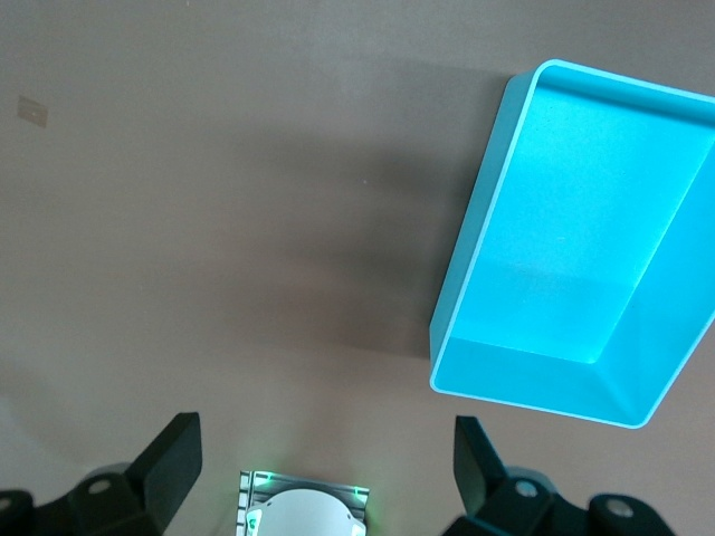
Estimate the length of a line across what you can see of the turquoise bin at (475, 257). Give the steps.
True span: about 32.3 cm
Edges: (550, 411), (631, 78)
Span in the image = sqrt((631 - 550)^2 + (411 - 78)^2) = 343 px
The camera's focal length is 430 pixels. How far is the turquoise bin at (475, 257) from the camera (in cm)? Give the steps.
Distance from the camera = focal length * true span / span in the image = 430 * 32.3 / 343 = 40.5 cm
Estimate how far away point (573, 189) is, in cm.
45.7
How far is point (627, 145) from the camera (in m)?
0.436
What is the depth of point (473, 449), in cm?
12.3
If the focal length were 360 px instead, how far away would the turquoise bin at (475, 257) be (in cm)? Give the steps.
Distance from the camera = focal length * true span / span in the image = 360 * 32.3 / 343 = 33.9 cm
